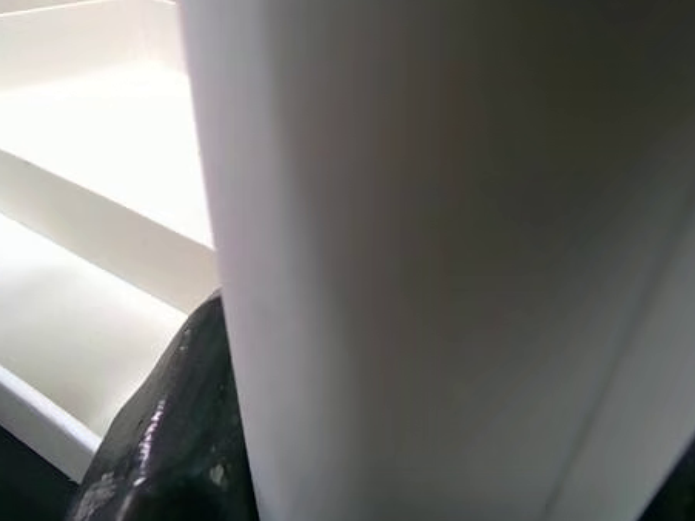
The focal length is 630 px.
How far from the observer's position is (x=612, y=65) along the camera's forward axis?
0.04 metres

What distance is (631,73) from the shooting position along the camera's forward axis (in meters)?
0.04

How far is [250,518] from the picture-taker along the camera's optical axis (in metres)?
0.06

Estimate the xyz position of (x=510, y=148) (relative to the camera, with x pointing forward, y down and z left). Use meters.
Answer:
(0.045, -0.008, -0.012)

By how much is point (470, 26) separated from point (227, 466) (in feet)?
0.14

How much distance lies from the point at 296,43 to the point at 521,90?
0.02 meters

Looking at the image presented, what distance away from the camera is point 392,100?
0.144ft

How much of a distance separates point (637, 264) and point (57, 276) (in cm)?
15.9

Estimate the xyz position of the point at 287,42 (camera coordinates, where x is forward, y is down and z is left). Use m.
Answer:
(0.044, -0.016, 0.004)

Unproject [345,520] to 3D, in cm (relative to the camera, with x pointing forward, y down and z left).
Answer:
(5.8, 2.3, 0.0)

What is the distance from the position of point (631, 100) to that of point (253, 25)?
0.03 m

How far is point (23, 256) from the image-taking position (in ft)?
0.58

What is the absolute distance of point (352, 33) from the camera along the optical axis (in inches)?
1.66

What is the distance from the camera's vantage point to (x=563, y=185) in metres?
0.05

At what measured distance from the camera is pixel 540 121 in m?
0.04

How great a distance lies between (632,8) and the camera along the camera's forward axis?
39mm

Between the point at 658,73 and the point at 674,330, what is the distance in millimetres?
25
